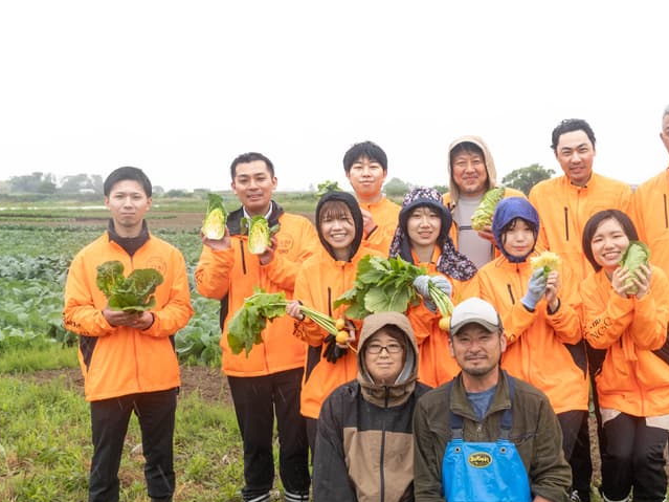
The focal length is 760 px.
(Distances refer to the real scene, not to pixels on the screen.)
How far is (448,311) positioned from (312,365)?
38.5 inches

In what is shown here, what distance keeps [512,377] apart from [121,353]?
2254mm

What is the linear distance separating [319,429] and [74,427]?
4.05 meters

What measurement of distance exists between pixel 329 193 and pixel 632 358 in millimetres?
2002

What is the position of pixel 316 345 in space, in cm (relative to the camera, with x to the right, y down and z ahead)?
(-10, 56, 450)

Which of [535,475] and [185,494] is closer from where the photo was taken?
[535,475]

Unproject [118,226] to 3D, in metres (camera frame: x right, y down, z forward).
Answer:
(-1.26, -0.14, 4.72)

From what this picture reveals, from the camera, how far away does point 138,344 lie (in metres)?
4.60

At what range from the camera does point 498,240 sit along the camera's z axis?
4196 mm

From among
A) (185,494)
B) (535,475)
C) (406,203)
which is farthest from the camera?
(185,494)

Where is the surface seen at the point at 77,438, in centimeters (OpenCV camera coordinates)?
(-225, 167, 701)

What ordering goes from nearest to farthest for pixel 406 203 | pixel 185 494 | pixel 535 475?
pixel 535 475 < pixel 406 203 < pixel 185 494

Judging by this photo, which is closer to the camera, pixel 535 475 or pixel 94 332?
pixel 535 475

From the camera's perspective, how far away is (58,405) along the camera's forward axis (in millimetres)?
8022

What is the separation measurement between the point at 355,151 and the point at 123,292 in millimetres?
1704

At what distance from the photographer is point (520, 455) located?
3.65 m

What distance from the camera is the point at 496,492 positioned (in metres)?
3.60

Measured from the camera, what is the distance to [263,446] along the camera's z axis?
494 cm

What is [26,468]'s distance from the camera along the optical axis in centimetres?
645

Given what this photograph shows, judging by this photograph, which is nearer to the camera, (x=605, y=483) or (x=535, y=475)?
(x=535, y=475)

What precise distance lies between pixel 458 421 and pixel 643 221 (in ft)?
6.11

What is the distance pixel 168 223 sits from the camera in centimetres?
4752

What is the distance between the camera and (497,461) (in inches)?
142
